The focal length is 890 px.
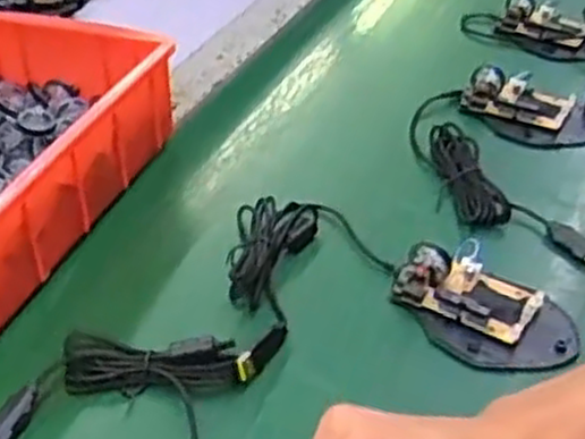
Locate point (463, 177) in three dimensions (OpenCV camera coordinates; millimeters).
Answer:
(117, -29, 624)

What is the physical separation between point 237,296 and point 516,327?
16.7 centimetres

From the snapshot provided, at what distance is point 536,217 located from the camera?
609 millimetres

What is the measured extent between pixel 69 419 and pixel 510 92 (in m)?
0.44

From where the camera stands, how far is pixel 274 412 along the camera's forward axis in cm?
48.7

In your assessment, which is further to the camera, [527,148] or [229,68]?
[229,68]

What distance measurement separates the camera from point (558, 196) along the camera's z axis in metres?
0.63

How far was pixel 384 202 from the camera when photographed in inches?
26.43

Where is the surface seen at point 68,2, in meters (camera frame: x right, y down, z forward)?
(-0.226, -0.219, 0.877)

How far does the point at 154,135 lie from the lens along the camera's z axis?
65.8 cm

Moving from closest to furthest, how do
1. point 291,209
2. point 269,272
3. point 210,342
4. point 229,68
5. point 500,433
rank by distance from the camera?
1. point 500,433
2. point 210,342
3. point 269,272
4. point 291,209
5. point 229,68

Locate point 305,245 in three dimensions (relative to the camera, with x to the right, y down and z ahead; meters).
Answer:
(0.008, 0.017, 0.594)

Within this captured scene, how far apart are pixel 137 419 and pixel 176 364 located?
36 millimetres

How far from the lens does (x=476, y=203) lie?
61.1cm

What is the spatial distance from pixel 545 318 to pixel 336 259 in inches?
5.38

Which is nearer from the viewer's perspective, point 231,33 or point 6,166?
point 6,166

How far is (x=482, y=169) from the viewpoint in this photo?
0.64 meters

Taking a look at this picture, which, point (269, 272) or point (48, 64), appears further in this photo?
point (48, 64)

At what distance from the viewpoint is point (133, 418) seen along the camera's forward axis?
473 millimetres

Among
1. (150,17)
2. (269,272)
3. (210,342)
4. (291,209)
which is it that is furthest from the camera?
(150,17)

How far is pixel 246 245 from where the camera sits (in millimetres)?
569

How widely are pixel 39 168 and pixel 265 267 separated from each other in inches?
6.01

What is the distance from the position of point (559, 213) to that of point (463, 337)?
0.14 m
